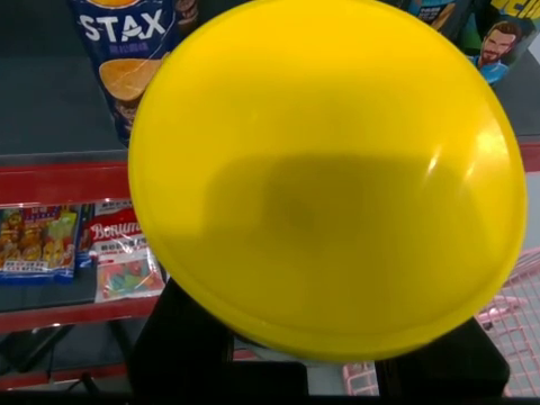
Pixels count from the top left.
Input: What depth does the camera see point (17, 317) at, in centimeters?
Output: 67.0
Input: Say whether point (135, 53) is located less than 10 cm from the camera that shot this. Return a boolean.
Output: False
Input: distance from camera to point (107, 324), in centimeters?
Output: 103.3
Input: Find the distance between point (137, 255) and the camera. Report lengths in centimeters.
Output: 70.3
